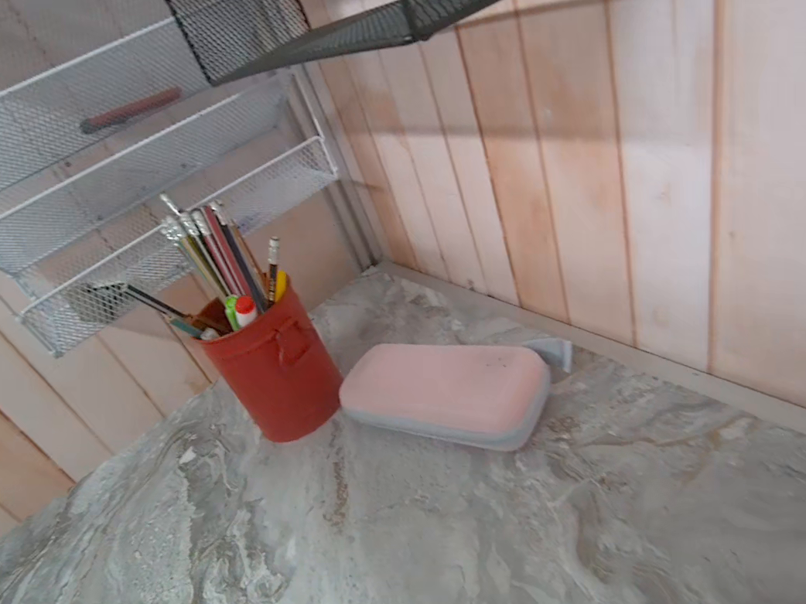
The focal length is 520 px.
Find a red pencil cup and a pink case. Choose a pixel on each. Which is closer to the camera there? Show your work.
Red pencil cup: at (274, 361), depth ≈ 43.5 cm
Pink case: at (465, 394), depth ≈ 38.2 cm
Compare the depths: 38.2 < 43.5
Closer to the camera: pink case
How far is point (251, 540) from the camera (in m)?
0.406
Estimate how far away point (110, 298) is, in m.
0.484
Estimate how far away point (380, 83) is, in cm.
52.0
